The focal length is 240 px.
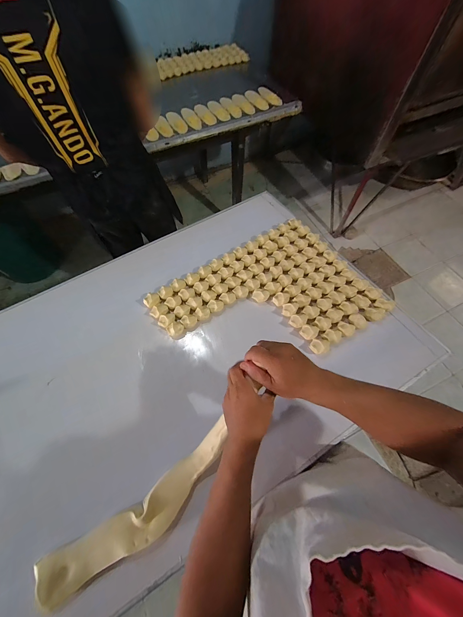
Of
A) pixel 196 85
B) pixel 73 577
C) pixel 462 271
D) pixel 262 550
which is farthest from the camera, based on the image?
pixel 462 271

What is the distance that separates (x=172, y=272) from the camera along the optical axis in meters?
0.889

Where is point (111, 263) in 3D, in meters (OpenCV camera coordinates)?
(-0.398, -0.149, 0.810)

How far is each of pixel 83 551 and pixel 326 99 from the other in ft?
8.591

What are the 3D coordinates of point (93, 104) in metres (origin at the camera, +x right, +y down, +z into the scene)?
(-0.367, -0.544, 0.648)

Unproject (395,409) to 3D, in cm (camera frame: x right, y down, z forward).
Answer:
(24.1, 14.9, 35.7)

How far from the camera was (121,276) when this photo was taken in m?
0.807

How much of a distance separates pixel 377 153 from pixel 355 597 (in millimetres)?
1734

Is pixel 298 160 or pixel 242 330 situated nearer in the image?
pixel 242 330

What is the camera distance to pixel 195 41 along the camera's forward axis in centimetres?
154.1

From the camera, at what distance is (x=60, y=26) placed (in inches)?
20.70

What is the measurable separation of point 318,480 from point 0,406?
77.1 cm

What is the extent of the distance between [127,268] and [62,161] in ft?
1.106

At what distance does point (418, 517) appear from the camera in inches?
8.67

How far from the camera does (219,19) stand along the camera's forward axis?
1.516 metres

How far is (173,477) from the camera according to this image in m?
0.513

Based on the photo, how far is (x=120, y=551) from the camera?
460 millimetres

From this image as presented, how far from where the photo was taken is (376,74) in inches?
53.37

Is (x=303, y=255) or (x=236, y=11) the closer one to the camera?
(x=303, y=255)

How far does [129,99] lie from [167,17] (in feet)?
4.009

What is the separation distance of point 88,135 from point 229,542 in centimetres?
94.1

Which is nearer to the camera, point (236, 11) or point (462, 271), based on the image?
point (236, 11)

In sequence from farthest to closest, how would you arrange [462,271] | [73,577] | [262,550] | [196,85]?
[462,271]
[196,85]
[73,577]
[262,550]
